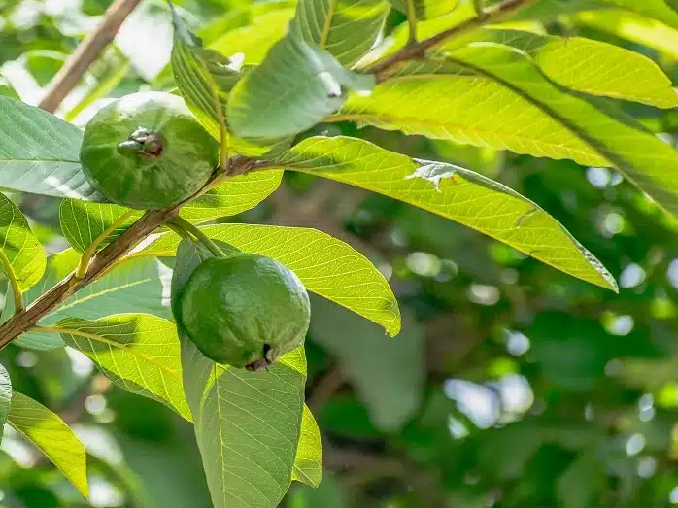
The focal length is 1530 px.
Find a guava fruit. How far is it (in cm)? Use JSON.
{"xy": [148, 152], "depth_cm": 51.0}
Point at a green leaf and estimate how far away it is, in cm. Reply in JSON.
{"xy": [450, 198], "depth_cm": 54.2}
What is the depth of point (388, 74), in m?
0.538
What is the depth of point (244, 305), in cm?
53.0
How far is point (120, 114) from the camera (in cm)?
52.3
